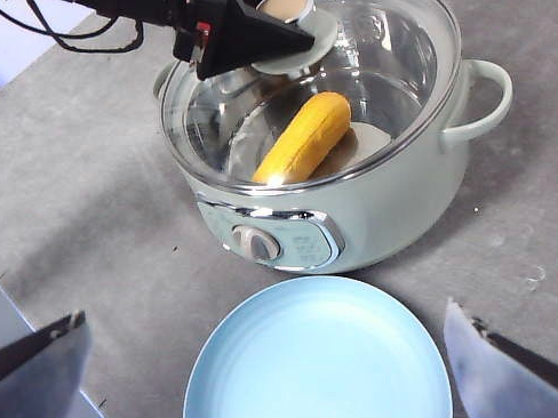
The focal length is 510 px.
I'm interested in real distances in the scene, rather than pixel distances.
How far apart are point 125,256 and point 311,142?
0.776 feet

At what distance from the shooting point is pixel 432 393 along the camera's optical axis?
0.364 metres

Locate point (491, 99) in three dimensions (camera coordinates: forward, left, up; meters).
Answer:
(0.516, -0.208, 0.107)

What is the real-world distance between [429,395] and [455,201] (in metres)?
0.178

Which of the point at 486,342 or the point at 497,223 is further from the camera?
the point at 497,223

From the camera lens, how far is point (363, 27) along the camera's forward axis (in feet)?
1.529

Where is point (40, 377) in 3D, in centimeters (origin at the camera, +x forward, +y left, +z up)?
(9.8, 4.6, -3.2)

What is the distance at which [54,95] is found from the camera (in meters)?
0.751

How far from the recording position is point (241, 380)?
416 millimetres

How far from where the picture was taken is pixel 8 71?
1426 millimetres

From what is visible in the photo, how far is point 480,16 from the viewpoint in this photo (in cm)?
58.7

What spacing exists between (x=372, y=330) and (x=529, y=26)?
376mm

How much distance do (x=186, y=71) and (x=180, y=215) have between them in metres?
0.158

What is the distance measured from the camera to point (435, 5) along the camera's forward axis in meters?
0.404

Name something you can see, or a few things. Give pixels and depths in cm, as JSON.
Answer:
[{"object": "plate", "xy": [320, 398], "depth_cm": 39.0}, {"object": "lid", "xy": [399, 56], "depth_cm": 45.4}, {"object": "yellow corn", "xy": [304, 137], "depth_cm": 44.2}, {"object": "steamer", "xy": [399, 206], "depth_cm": 37.8}]

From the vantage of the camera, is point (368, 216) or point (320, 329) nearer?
point (368, 216)

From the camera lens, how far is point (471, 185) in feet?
1.538

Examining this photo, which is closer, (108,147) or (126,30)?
(108,147)
